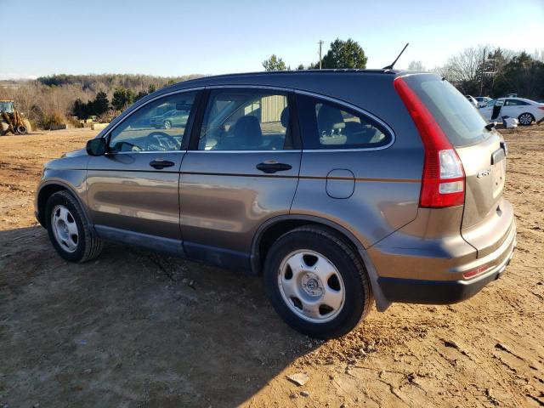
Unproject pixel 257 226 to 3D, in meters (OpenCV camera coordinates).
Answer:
(-0.11, 0.17, 3.02)

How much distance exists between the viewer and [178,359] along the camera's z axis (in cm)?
279

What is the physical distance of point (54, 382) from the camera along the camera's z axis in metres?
2.59

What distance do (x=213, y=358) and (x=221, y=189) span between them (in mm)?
1232

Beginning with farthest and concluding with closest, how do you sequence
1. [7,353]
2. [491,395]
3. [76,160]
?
[76,160] > [7,353] > [491,395]

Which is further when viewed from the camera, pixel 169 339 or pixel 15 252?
pixel 15 252

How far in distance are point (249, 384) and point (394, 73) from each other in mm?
2240

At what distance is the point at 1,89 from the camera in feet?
135

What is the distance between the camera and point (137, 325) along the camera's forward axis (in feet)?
10.6

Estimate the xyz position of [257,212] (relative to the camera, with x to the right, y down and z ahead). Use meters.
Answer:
(-0.11, 0.06, 2.99)

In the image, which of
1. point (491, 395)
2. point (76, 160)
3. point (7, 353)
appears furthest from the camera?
point (76, 160)

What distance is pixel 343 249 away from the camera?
8.80ft

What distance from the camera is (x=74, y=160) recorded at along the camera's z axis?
165 inches

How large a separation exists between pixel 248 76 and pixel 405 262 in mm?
1919

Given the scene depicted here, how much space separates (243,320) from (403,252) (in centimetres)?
146

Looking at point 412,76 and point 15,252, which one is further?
point 15,252

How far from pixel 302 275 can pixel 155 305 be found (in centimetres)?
141

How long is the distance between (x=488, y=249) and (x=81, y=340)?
2.96 meters

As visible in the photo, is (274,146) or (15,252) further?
(15,252)

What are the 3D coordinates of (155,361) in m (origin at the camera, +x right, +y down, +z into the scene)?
(-0.81, 1.09, 2.77)

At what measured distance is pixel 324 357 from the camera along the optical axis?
2.80m

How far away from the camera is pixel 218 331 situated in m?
3.11

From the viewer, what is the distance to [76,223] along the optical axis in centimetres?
427
